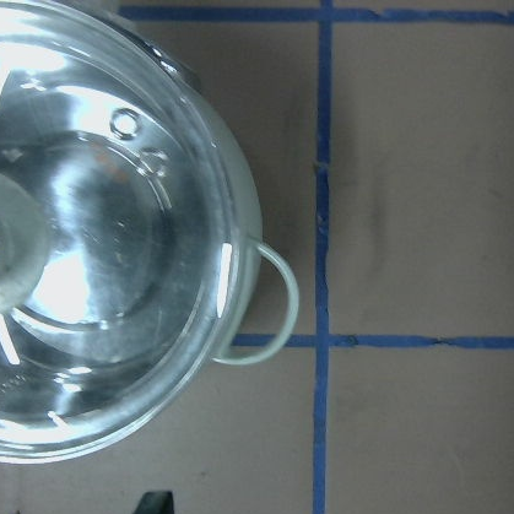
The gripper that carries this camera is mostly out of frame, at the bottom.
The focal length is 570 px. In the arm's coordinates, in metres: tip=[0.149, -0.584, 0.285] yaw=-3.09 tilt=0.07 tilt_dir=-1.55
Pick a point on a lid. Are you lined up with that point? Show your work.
Lid: at (92, 283)
Going straight down, the gripper lands at: (318, 354)
Error right in the picture ≈ -0.155 m
Error up in the picture ≈ 0.060 m
Picture right, in the arm's axes = (cos(yaw), sin(yaw)) = (cos(-3.09), sin(-3.09)) = (-0.999, -0.052)
Picture up, in the arm's axes = (-sin(yaw), cos(yaw)) = (0.052, -0.999)
Move = error right · picture right + error up · picture up = -0.155 · (-0.999, -0.052) + 0.060 · (0.052, -0.999) = (0.158, -0.052) m
Goal = tip + move = (0.149, -0.584) + (0.158, -0.052) = (0.307, -0.636) m
Distance to move = √(0.158² + (-0.052)²) = 0.166 m
Lined up (within 0.02 m)? 0.166 ≥ 0.02, so no
